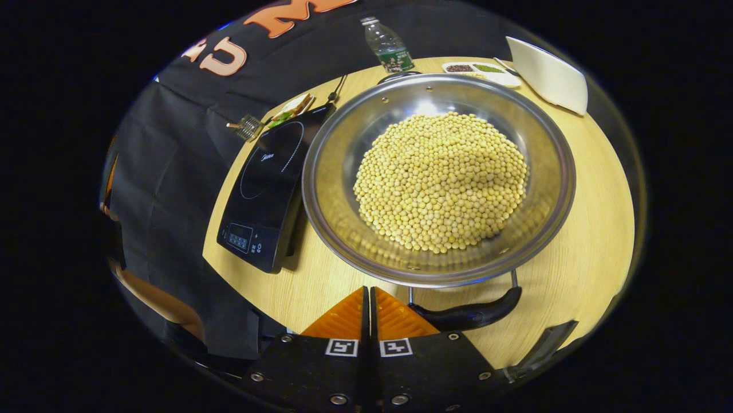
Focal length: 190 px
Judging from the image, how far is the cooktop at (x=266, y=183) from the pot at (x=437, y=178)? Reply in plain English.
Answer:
approx 26.3 cm
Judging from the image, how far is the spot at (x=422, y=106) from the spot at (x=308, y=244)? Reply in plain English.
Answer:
approx 27.9 cm
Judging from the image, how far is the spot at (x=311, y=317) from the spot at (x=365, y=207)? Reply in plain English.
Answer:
approx 18.5 cm
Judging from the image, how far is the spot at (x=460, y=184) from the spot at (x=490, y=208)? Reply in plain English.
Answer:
approx 4.3 cm
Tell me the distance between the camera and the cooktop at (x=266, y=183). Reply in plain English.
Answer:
I'd estimate 27.3 cm.
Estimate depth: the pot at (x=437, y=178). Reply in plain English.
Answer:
The depth is 18.7 cm.
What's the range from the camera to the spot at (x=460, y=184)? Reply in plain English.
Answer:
That's 17.3 cm.
